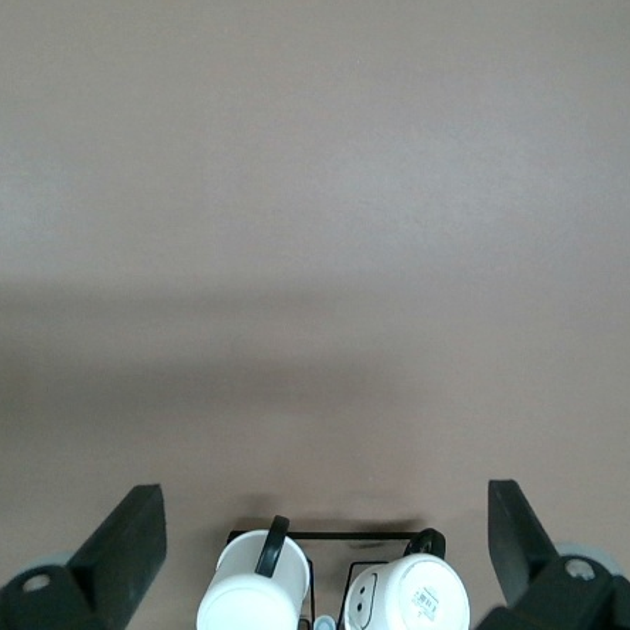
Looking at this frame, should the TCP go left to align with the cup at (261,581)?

yep

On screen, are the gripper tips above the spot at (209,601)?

Yep.

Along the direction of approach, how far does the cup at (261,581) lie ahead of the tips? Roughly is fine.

Still 0.28 m.

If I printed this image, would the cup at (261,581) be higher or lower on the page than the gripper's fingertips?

In the image, the cup at (261,581) appears lower than the gripper's fingertips.

